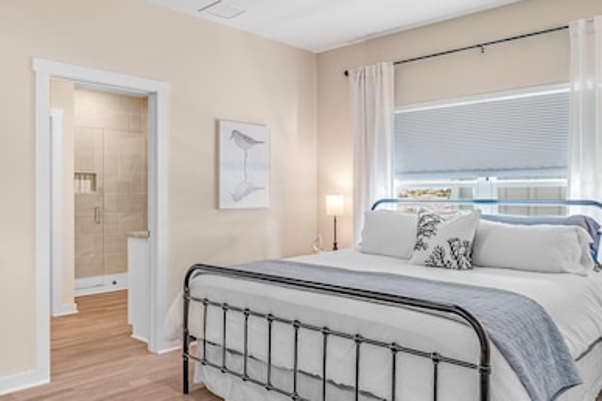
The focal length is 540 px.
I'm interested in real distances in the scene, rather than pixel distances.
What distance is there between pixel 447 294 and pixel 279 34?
3.30 metres

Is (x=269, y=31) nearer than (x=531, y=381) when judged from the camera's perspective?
No

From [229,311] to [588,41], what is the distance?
3090 millimetres

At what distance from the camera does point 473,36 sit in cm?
448

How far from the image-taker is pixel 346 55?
5.42 m

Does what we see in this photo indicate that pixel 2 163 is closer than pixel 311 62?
Yes

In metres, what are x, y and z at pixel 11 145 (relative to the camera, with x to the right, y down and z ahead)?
(-1.86, -0.36, 3.39)

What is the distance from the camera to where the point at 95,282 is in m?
6.55

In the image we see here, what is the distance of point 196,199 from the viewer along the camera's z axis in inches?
178

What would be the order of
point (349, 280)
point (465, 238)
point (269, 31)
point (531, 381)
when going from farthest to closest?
point (269, 31), point (465, 238), point (349, 280), point (531, 381)

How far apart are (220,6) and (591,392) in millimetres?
3694

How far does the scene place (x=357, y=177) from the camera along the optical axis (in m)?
5.15

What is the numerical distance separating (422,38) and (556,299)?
286 cm

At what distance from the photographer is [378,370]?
7.81ft

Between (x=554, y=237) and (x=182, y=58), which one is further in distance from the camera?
(x=182, y=58)

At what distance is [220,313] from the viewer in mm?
3172

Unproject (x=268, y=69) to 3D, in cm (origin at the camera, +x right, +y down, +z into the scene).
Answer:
(-32, -126, 514)

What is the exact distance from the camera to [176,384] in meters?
3.51

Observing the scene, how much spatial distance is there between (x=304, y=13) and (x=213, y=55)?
859mm

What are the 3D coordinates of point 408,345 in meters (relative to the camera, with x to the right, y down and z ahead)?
(0.45, 0.61, 2.27)

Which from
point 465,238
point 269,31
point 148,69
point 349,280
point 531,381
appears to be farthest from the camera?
point 269,31

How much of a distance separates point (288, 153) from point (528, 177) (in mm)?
2202

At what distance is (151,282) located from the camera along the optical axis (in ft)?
14.2
